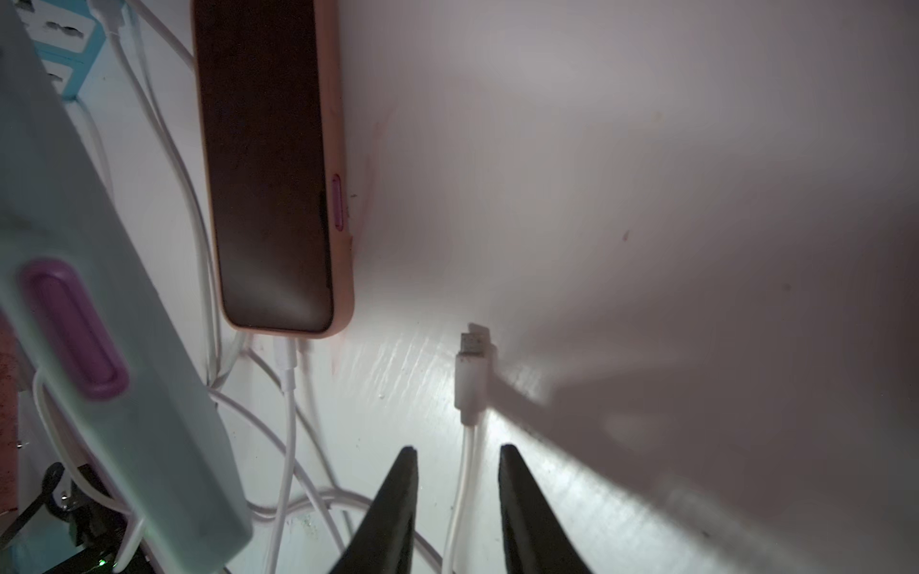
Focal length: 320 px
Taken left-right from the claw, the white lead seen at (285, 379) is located 3 inches left.
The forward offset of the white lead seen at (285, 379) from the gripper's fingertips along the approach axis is 2 inches.
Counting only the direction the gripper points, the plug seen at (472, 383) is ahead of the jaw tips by 1 inch.
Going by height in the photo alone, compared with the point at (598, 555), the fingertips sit higher.
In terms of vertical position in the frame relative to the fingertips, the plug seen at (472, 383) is further up.
